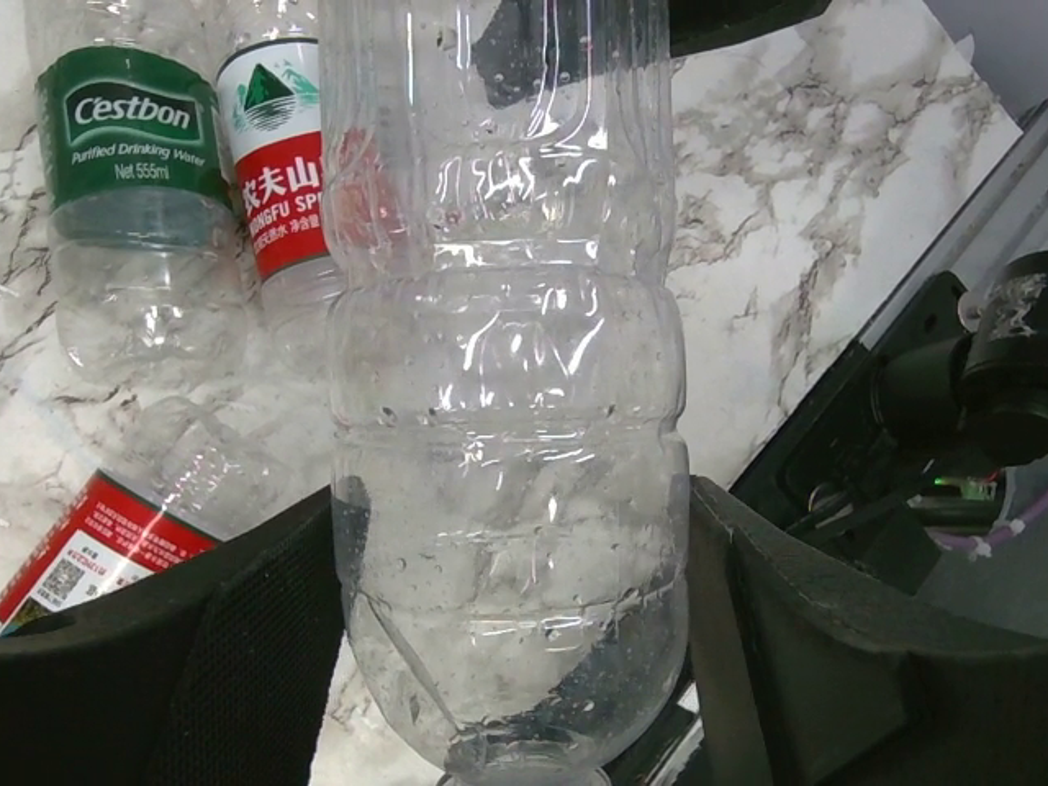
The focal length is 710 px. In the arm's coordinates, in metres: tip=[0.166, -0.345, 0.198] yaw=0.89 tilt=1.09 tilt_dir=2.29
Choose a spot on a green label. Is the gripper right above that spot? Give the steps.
Green label: at (128, 105)
Spot straight below the gripper: (517, 490)
Error right in the image ≈ -0.111 m
Error up in the image ≈ 0.144 m
Image right, in the arm's axes = (cos(yaw), sin(yaw)) = (cos(0.89), sin(0.89)) = (0.629, 0.777)
Image up, in the arm's axes = (-sin(yaw), cos(yaw)) = (-0.777, 0.629)
Move = error right × image right + error up × image up = -0.111 × (0.629, 0.777) + 0.144 × (-0.777, 0.629) = (-0.182, 0.004) m
Target = tip + move = (0.166, -0.345) + (-0.182, 0.004) = (-0.016, -0.341) m
Distance to move = √((-0.182)² + 0.004²) = 0.182 m
Lined up (within 0.02 m)? 0.182 ≥ 0.02, so no
